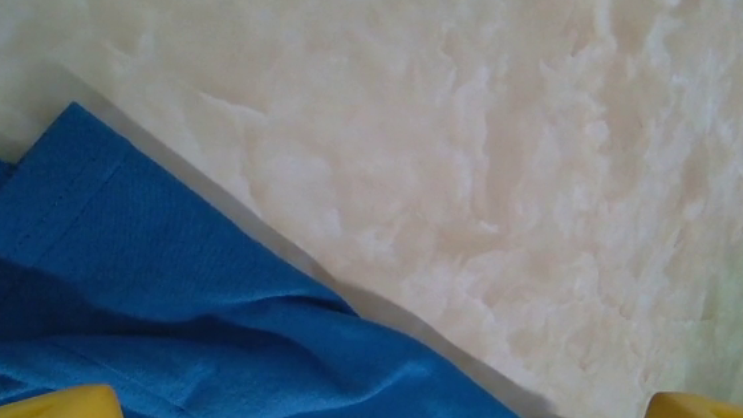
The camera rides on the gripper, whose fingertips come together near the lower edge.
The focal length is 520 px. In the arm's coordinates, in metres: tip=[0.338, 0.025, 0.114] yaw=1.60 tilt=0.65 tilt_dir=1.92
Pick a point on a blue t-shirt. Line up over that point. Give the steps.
Blue t-shirt: at (227, 394)
Going straight down, the gripper lands at: (213, 273)
Offset right in the image: about 0.000 m
Offset up in the image: about -0.041 m
Image right, in the arm's axes = (cos(yaw), sin(yaw)) = (cos(1.60), sin(1.60)) = (-0.029, 1.000)
Image up, in the arm's axes = (-sin(yaw), cos(yaw)) = (-1.000, -0.029)
Move = offset right * image right + offset up * image up = 0.000 * (-0.029, 1.000) + (-0.041) * (-1.000, -0.029) = (0.041, 0.001) m
New position = tip + move = (0.338, 0.025) + (0.041, 0.001) = (0.379, 0.026) m
Distance to move = sqrt(0.041^2 + 0.001^2) = 0.041 m
Lined up before moving (within 0.02 m)? 0.041 >= 0.02, so no
